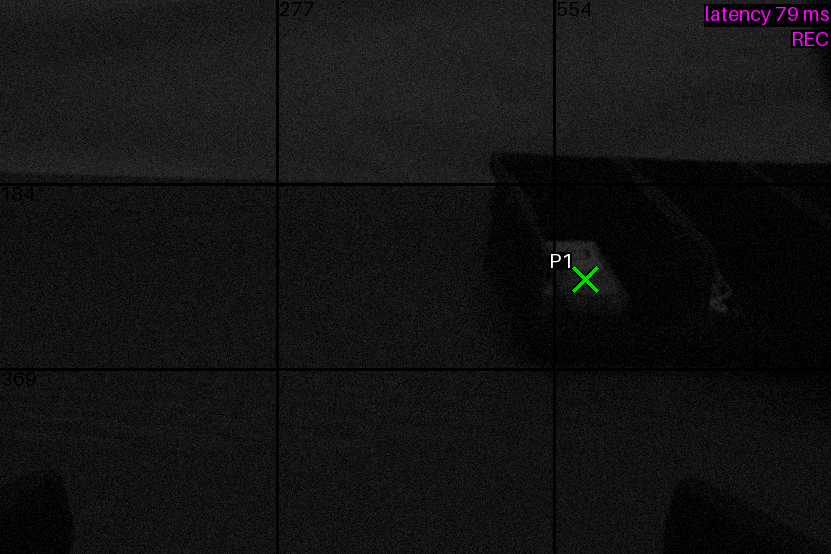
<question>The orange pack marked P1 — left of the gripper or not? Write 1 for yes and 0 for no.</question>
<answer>0</answer>
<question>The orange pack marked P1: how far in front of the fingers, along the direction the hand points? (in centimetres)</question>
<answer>In the pointing direction, the distance still to close between the jaws and the orange pack marked P1 is 28.4 cm.</answer>
